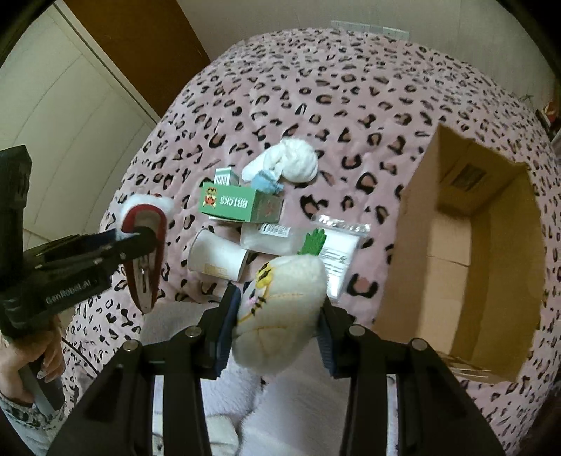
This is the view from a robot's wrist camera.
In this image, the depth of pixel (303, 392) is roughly 20.5 centimetres.
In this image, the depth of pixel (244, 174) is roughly 37.5 centimetres.
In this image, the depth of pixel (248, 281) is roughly 33.4 centimetres.
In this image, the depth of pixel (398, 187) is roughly 30.2 centimetres.
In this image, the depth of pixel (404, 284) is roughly 17.9 centimetres.
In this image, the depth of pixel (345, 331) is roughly 7.8 centimetres.
